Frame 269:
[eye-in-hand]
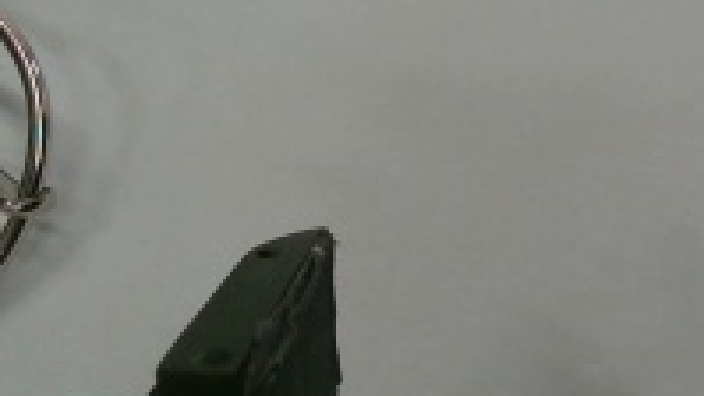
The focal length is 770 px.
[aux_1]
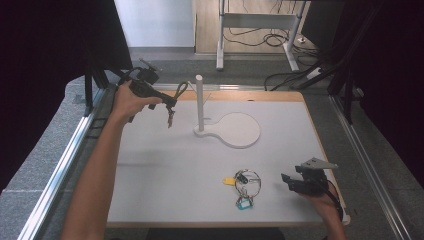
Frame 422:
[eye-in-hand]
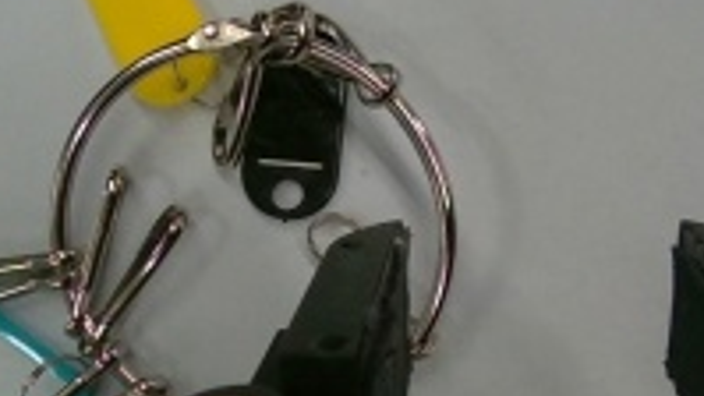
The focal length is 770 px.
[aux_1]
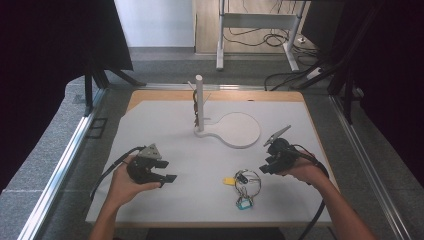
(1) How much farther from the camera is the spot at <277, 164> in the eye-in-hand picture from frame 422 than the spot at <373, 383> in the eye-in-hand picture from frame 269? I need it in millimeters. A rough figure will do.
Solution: 41
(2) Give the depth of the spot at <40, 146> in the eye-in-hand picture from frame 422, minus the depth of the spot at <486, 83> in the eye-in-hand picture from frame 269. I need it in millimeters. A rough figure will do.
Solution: 26
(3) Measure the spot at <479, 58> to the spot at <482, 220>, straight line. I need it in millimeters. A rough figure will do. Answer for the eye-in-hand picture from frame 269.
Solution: 43
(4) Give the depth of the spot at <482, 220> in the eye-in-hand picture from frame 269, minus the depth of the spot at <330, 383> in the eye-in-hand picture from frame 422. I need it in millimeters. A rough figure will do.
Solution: 78
